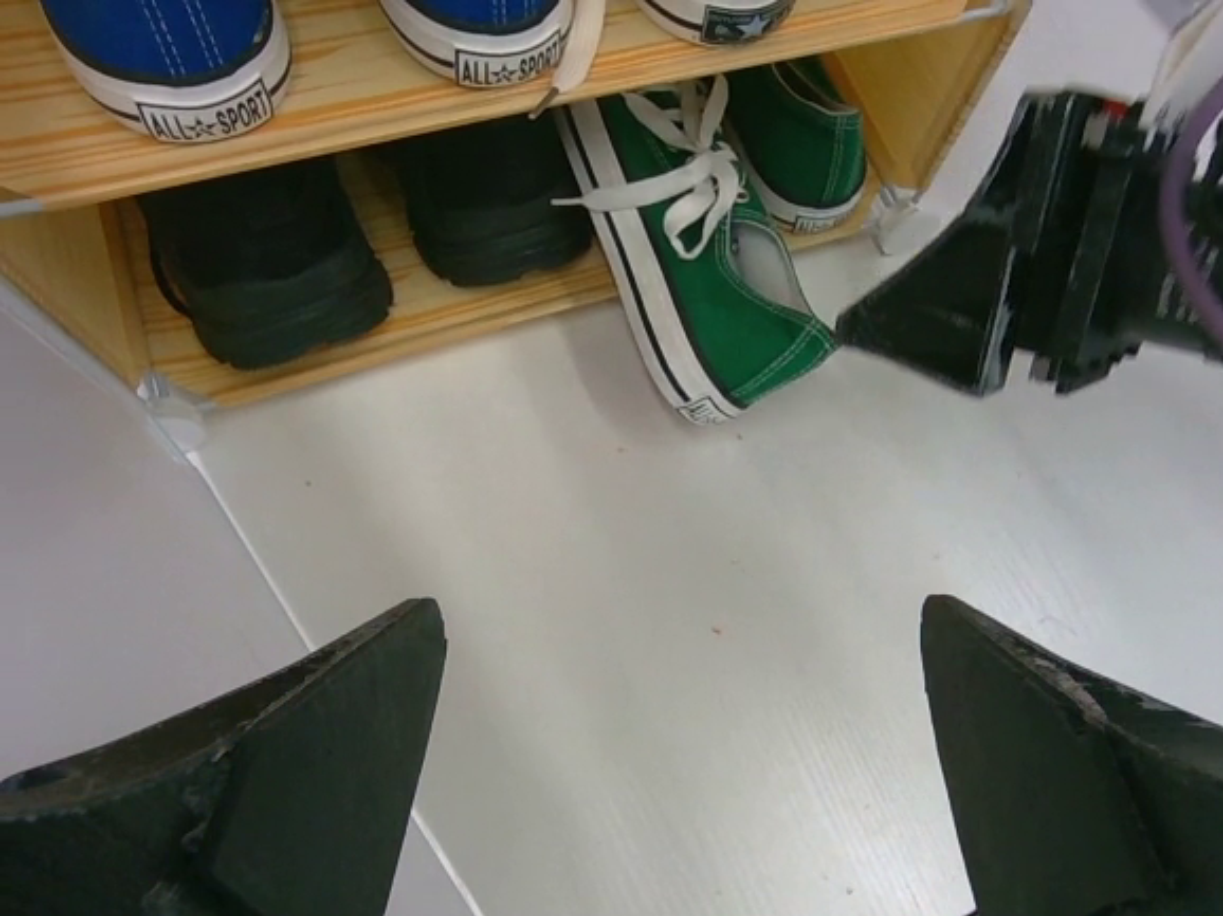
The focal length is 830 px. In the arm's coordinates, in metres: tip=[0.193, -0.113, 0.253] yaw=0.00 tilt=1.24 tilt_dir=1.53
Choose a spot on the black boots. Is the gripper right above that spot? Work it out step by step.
Black boots: at (265, 254)
Where the gripper would land: (626, 732)
Gap right in the image ≈ -0.159 m
Gap up in the image ≈ 0.187 m
Image right, in the arm's axes = (cos(yaw), sin(yaw)) = (cos(0.00), sin(0.00)) = (1.000, 0.000)
Image up, in the arm's axes = (-sin(yaw), cos(yaw)) = (0.000, 1.000)
Move = gap right × image right + gap up × image up = -0.159 × (1.000, 0.000) + 0.187 × (0.000, 1.000) = (-0.159, 0.187) m
New position = tip + move = (0.193, -0.113) + (-0.159, 0.187) = (0.034, 0.074) m
Distance to move = √((-0.159)² + 0.187²) = 0.245 m
Lined up (within 0.02 m)? 0.245 ≥ 0.02, so no
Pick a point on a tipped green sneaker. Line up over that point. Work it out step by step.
Tipped green sneaker: at (709, 276)
Where the gripper would land: (626, 732)
Gap right in the image ≈ 0.030 m
Gap up in the image ≈ 0.190 m
Image right, in the arm's axes = (cos(yaw), sin(yaw)) = (cos(0.00), sin(0.00)) = (1.000, 0.000)
Image up, in the arm's axes = (-sin(yaw), cos(yaw)) = (0.000, 1.000)
Move = gap right × image right + gap up × image up = 0.030 × (1.000, 0.000) + 0.190 × (0.000, 1.000) = (0.030, 0.190) m
New position = tip + move = (0.193, -0.113) + (0.030, 0.190) = (0.223, 0.077) m
Distance to move = √(0.030² + 0.190²) = 0.192 m
Lined up before the move (within 0.02 m)? 0.192 ≥ 0.02, so no
